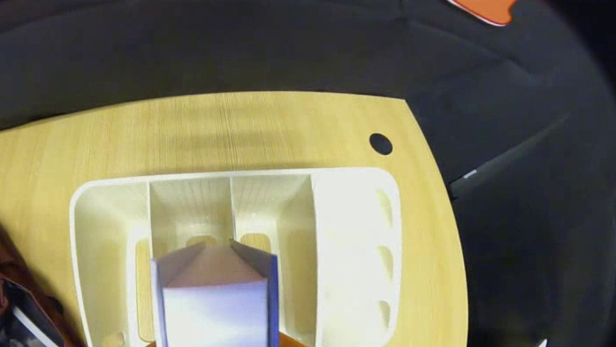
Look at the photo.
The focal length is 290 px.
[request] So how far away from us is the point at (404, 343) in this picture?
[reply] Approximately 15.9 in.
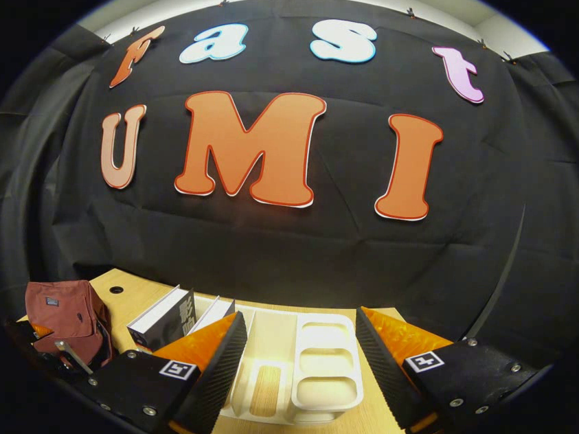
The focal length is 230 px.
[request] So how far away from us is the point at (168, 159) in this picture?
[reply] Approximately 18.9 in.
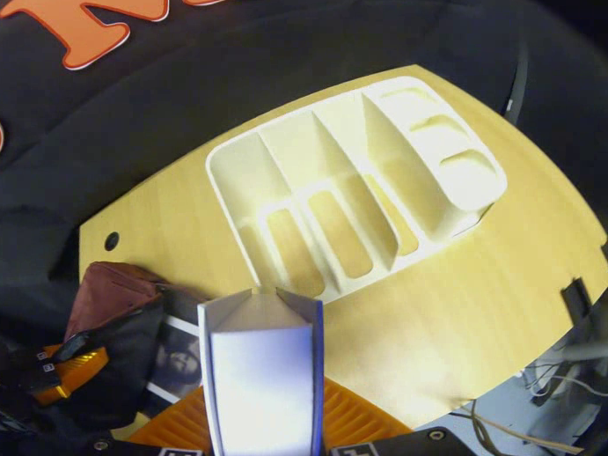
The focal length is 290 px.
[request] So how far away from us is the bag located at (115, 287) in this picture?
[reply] Approximately 15.6 in.
